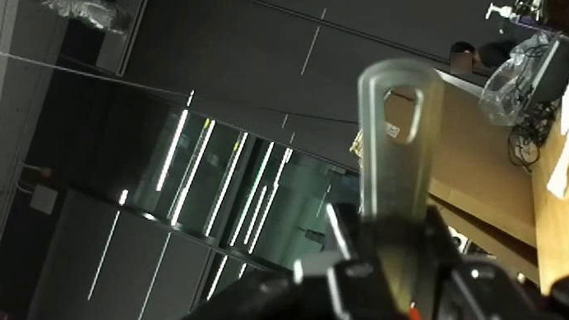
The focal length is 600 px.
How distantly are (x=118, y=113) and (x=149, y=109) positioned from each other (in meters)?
0.284

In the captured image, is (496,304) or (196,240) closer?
(496,304)

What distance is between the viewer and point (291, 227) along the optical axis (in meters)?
5.180

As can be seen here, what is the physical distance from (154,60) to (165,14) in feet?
1.326

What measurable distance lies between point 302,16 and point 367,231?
504.4 cm

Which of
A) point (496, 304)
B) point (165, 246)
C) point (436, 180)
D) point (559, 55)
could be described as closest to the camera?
point (496, 304)

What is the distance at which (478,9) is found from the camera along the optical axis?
4.796 meters

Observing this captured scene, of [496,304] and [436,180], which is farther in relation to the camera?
[436,180]

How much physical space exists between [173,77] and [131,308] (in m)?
2.114

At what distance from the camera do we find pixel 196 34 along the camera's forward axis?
5195 millimetres

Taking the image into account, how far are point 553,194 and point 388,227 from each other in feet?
3.421

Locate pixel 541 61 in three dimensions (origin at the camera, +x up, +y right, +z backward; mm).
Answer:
(221, 576, -1369)

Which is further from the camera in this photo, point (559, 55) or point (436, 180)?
point (559, 55)

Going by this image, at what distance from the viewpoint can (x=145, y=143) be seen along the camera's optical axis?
17.482 ft

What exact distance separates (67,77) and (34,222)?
1.339 m

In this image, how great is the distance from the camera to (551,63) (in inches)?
51.19

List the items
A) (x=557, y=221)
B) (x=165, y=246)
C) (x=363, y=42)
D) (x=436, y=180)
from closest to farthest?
(x=557, y=221) → (x=436, y=180) → (x=363, y=42) → (x=165, y=246)

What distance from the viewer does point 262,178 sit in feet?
17.020

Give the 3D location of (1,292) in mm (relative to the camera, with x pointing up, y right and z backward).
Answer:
(-1217, -2591, -5458)

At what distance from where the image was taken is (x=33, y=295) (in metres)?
5.498

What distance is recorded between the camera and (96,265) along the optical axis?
5.450 meters

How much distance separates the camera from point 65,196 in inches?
215.86

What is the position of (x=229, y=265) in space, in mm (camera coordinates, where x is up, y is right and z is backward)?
(-928, -480, -5249)
